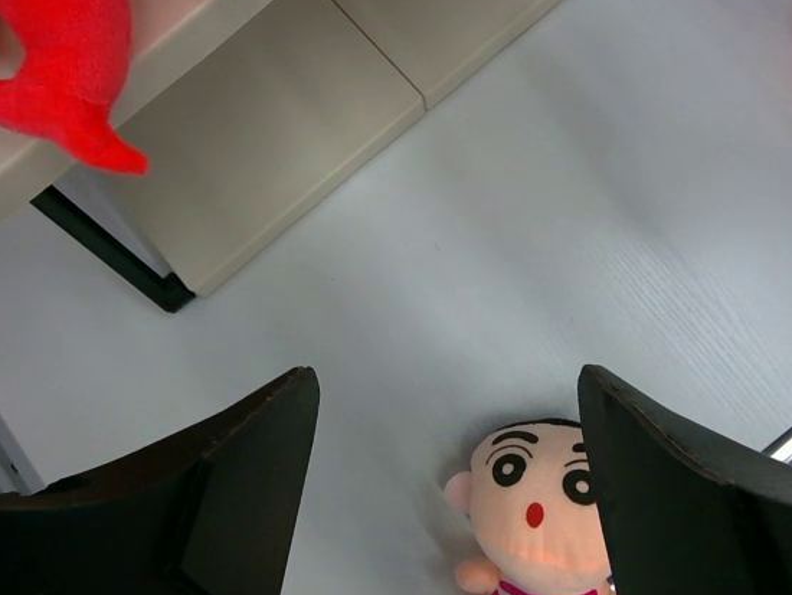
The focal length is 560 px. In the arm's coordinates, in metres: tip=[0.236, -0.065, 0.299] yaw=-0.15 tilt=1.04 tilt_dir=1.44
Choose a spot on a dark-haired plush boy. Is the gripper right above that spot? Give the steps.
Dark-haired plush boy: at (543, 517)
Spot straight below the gripper: (460, 396)
Offset right in the image ≈ 0.049 m
Offset up in the image ≈ -0.071 m
Image right, in the arm's axes = (cos(yaw), sin(yaw)) = (cos(-0.15), sin(-0.15)) = (0.989, -0.149)
Image up, in the arm's axes = (-sin(yaw), cos(yaw)) = (0.149, 0.989)
Move = offset right * image right + offset up * image up = 0.049 * (0.989, -0.149) + (-0.071) * (0.149, 0.989) = (0.038, -0.078) m
Target = tip + move = (0.236, -0.065) + (0.038, -0.078) = (0.274, -0.143) m
Distance to move = sqrt(0.038^2 + (-0.078)^2) = 0.087 m
Lined up (within 0.02 m)? 0.087 >= 0.02, so no
